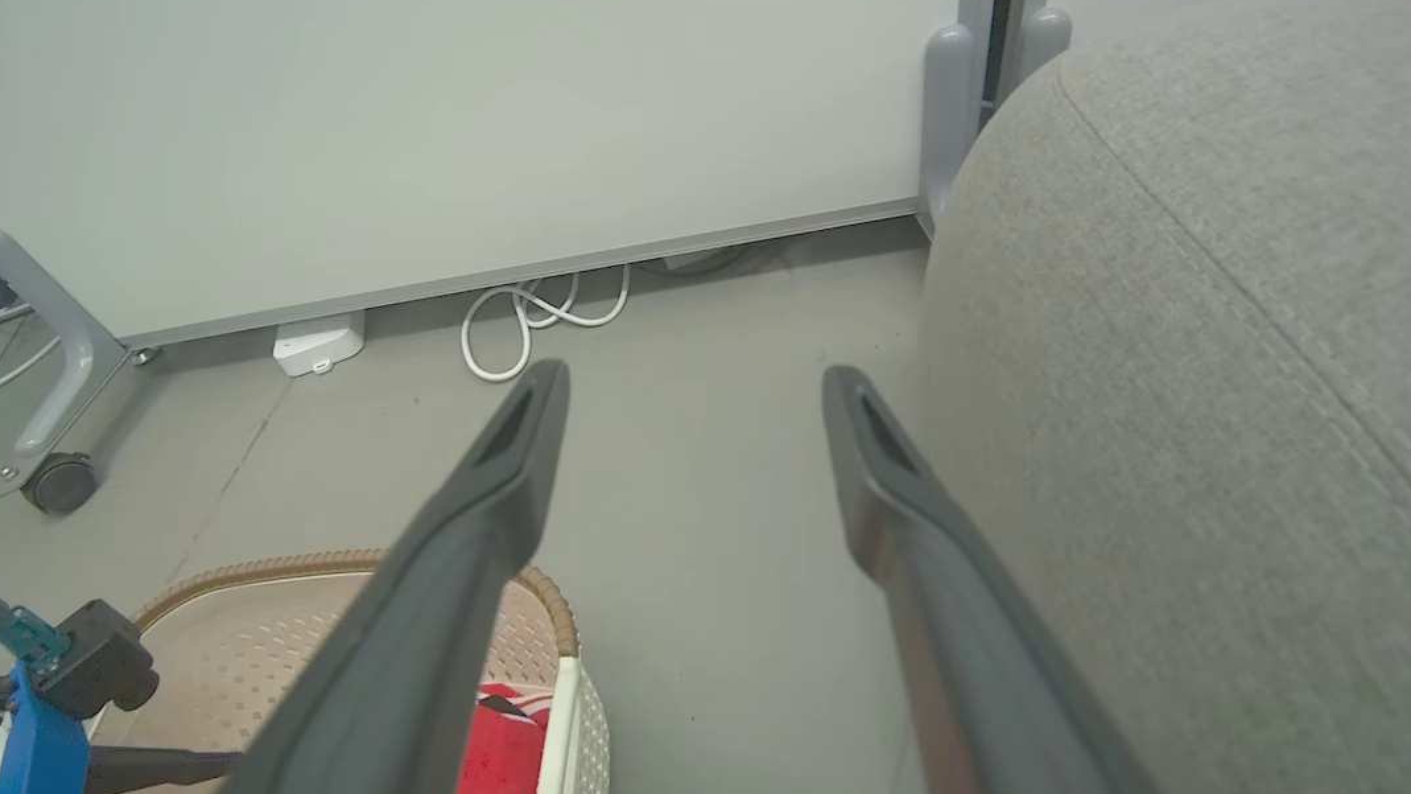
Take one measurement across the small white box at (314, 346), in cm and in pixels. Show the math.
Actual span ≈ 10.2 cm
Edge pixels: (272, 355), (363, 337)
Span in the image = √((363 − 272)² + (355 − 337)²) = 93 px
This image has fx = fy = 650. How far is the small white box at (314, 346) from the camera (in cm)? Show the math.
Depth = focal length × actual span / span in the image = 650 × 10.2 / 93 = 71.3 cm
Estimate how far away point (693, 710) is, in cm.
42.8
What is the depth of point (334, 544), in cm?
57.2
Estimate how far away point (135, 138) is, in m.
0.567
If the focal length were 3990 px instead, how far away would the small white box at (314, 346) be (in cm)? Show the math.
Depth = focal length × actual span / span in the image = 3990 × 10.2 / 93 = 437.6 cm
